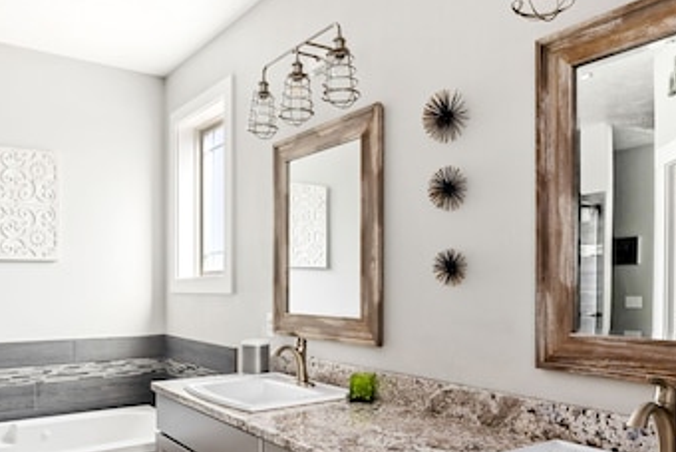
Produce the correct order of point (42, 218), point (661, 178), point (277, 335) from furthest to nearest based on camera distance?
1. point (42, 218)
2. point (277, 335)
3. point (661, 178)

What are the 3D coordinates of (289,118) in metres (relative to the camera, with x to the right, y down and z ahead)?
(-0.22, -0.46, 2.63)

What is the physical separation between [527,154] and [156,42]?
8.22 feet

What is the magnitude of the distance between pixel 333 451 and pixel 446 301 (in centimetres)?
67

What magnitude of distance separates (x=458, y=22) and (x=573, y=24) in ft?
1.38

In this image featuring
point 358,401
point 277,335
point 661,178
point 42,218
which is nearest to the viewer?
point 661,178

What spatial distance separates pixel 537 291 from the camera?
5.31 ft

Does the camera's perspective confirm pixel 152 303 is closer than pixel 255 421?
No

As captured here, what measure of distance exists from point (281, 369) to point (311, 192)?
2.68ft

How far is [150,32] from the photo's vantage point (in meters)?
3.32

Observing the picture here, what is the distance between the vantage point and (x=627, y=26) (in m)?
1.50

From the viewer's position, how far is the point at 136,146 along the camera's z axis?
3.87 meters

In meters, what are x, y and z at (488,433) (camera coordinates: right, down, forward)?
(0.42, 0.58, 1.62)

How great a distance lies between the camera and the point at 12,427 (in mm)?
3068

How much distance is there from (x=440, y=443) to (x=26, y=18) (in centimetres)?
298

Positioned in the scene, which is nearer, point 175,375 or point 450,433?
point 450,433

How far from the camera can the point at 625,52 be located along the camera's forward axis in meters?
1.52

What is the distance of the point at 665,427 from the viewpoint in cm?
119

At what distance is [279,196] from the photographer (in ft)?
9.03

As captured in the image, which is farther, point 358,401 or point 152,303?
point 152,303

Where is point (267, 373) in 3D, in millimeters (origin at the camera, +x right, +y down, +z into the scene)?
(-328, 683, 2648)

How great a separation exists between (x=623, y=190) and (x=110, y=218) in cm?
311

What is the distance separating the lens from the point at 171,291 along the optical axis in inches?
148
